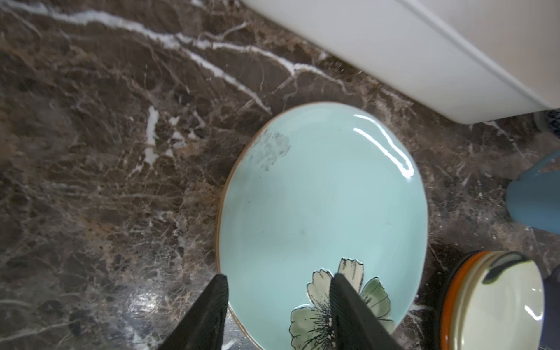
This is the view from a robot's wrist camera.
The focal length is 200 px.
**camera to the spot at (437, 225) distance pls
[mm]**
Around 232 mm.

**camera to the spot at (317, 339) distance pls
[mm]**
Around 159 mm.

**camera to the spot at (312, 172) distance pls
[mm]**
Around 175 mm.

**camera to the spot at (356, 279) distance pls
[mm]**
Around 182 mm.

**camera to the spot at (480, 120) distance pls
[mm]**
Around 222 mm.

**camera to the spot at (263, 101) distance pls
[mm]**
Around 172 mm.

